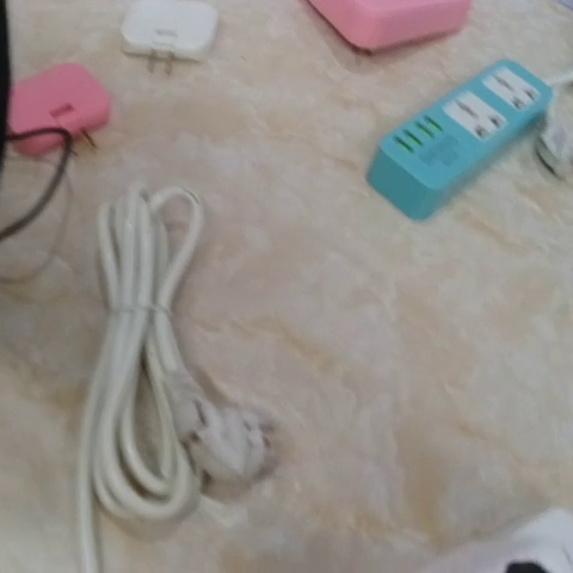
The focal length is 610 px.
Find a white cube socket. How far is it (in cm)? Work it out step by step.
Position in the image: (160, 29)
Edges: (122, 26), (215, 31)
Size in pixels = sqrt((215 - 122)^2 + (31 - 26)^2) = 93 px
Physical size ≈ 6.6 cm
Distance = focal length * physical size / size in pixels = 610 * 6.6 / 93 = 43.3 cm
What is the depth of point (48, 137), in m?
0.353
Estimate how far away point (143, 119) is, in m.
0.383
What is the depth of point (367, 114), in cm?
40.5
